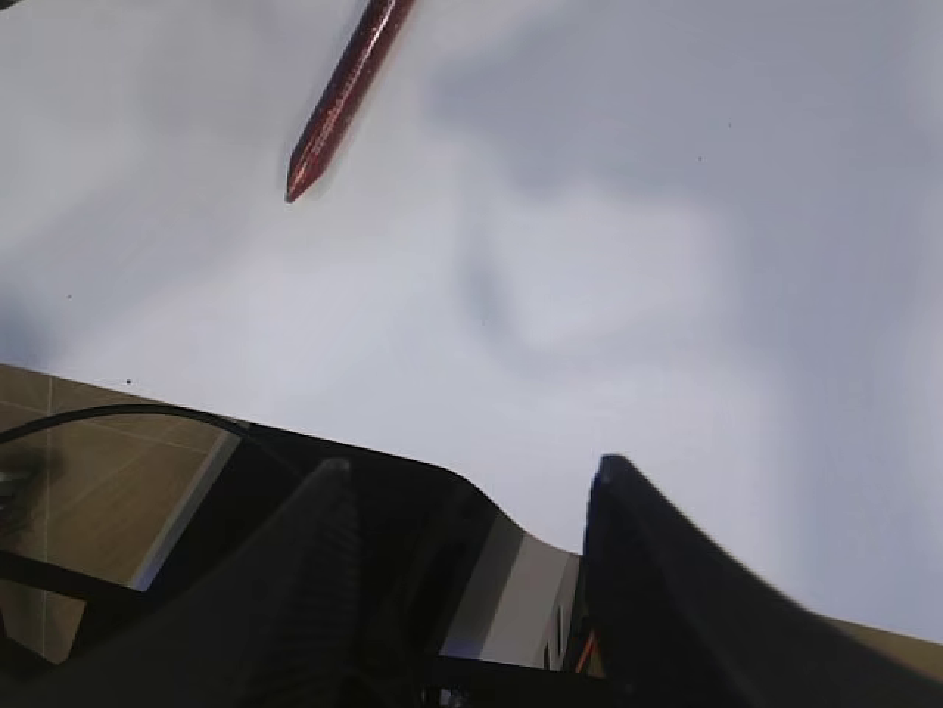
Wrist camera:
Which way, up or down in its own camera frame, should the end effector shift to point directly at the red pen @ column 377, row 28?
up
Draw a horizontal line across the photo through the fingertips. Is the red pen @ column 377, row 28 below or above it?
above
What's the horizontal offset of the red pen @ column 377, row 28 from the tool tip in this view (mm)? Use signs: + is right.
-30
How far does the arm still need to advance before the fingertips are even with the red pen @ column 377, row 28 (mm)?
202
